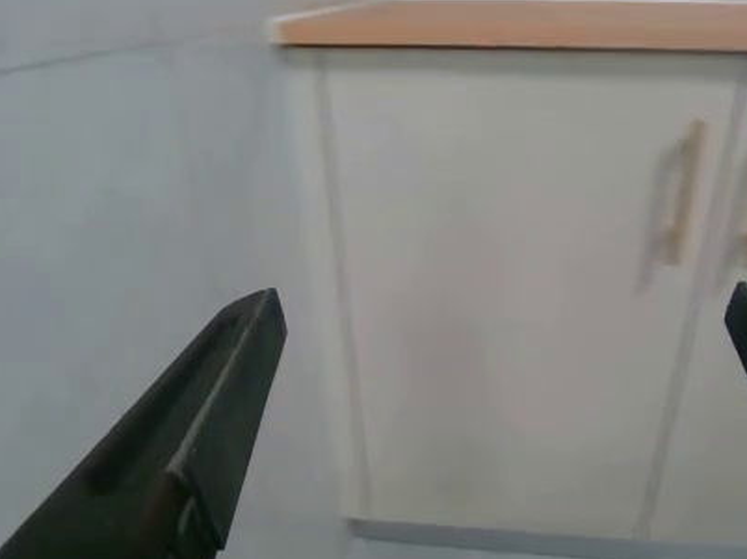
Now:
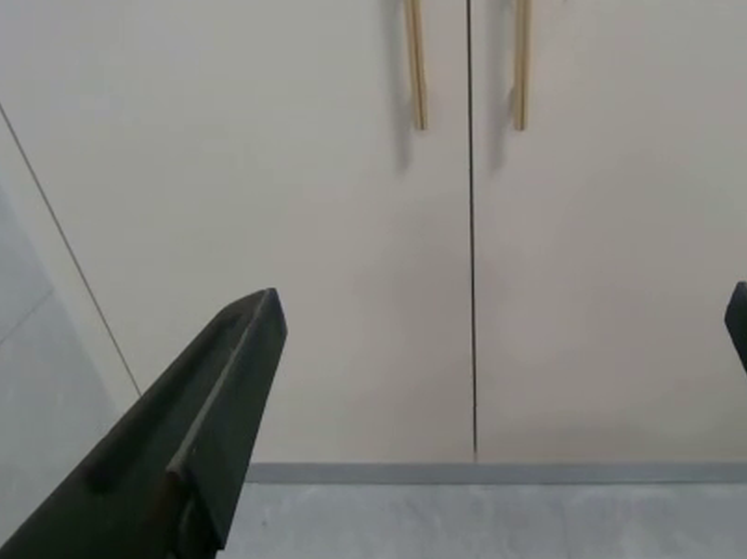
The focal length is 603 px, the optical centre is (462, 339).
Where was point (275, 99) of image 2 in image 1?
[556, 230]
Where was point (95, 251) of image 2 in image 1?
[369, 335]
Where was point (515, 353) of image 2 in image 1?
[696, 442]
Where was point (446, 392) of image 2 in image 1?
[629, 472]
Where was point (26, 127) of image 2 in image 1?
[349, 236]
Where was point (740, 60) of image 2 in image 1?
out of view
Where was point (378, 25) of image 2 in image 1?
[651, 184]
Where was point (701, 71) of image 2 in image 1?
out of view
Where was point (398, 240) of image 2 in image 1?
[623, 343]
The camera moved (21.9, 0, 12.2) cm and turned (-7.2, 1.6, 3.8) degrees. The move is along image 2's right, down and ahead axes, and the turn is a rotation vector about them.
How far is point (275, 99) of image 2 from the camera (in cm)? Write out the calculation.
Match in image 1: (556, 230)
Lens distortion: small
With the camera's turn undone = (556, 230) rotated by (7.2, -1.6, -3.8) degrees = (531, 144)
Disparity in x = 531 − 275 = 256 px
Pixels from centre = 531 − 462 = 69 px
Depth = (focal length × move right − pixels from centre × move ahead) ÷ disparity = (603 × 21.9 − 69 × 12.2) ÷ 256 = (13205.7 − 841.8) ÷ 256 = 12363.9 ÷ 256 = 48.3 cm
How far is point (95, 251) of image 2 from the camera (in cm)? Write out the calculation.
Match in image 1: (369, 335)
Lens distortion: small
With the camera's turn undone = (369, 335) rotated by (7.2, -1.6, -3.8) degrees = (348, 265)
Disparity in x = 348 − 95 = 253 px
Pixels from centre = 348 − 462 = -114 px
Depth = (focal length × move right − pixels from centre × move ahead) ÷ disparity = (603 × 21.9 − (-114) × 12.2) ÷ 253 = (13205.7 − (-1390.8)) ÷ 253 = 14596.5 ÷ 253 = 57.7 cm
